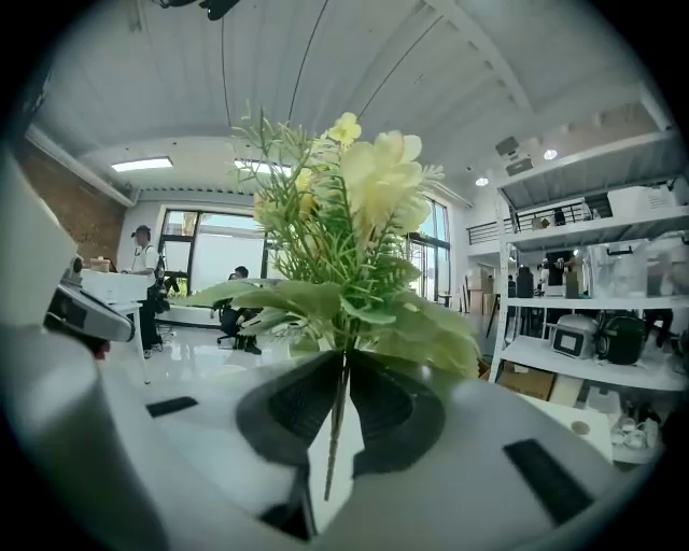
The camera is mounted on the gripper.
1. What's the depth to the surface at x=220, y=184?
2.50 meters.
2. is the surface at x=438, y=232 more distant from the lens than the surface at x=227, y=243
Reply YES or NO.
YES.
3. How far into the scene is the surface at x=242, y=344, counting from the camera?
2.16 meters.
4. Does the surface at x=206, y=216 appear deeper in the image than the surface at x=433, y=146? Reply YES or NO.
YES.
5. How far off is the surface at x=470, y=207 from whoever took this picture?
5.87 meters.
